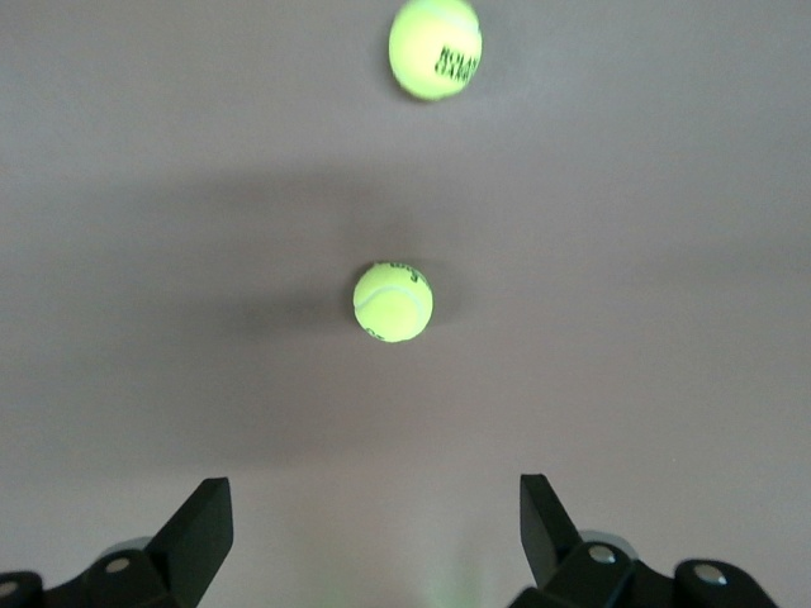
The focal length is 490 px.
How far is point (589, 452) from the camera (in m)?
0.52
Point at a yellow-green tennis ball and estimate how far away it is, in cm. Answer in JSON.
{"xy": [435, 38], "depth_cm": 32.6}
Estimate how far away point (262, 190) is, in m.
0.42
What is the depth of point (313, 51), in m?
0.38
